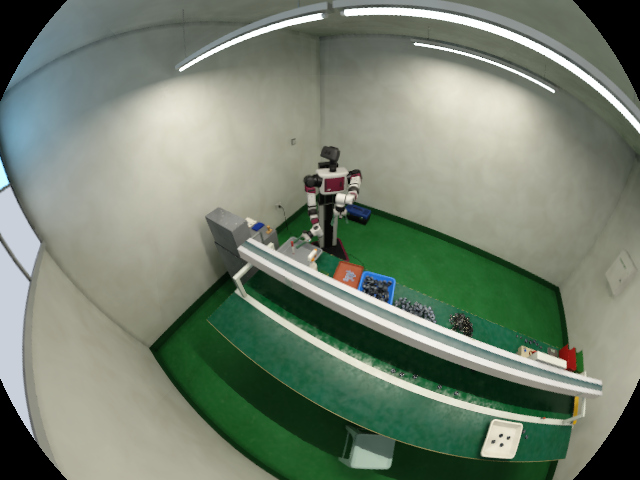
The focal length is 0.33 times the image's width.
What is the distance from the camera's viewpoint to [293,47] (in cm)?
177.8

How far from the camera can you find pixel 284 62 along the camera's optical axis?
1.813 meters

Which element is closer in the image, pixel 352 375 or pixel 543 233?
pixel 352 375

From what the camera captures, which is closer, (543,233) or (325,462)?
(325,462)

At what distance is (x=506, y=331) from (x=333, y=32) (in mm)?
3691

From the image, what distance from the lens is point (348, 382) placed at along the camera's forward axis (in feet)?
3.287

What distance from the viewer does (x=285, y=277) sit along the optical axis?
119.1 centimetres

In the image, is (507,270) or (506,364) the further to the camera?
(507,270)

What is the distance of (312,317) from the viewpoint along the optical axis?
1.333 m

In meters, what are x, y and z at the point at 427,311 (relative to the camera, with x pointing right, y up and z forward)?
(0.766, -0.509, 1.304)

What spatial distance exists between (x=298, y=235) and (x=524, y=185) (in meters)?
3.315

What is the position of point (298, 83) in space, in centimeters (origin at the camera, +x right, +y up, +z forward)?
(-27.6, 200.8, 216.8)

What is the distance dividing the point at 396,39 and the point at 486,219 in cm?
269.2

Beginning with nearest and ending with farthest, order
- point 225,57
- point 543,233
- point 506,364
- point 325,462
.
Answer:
1. point 506,364
2. point 325,462
3. point 225,57
4. point 543,233

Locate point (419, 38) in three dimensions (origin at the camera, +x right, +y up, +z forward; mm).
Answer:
(1168, 2365, 1445)

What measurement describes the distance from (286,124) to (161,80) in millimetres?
1639

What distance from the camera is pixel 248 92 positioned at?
1.672 m

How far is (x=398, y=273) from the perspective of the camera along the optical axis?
2518 mm

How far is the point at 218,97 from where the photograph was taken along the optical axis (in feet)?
4.711

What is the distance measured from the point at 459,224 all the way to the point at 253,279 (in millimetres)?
2872

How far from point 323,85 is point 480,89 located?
2138 mm

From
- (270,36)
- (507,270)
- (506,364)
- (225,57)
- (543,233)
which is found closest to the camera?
(506,364)

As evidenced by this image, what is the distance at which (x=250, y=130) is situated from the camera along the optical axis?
193.5 centimetres
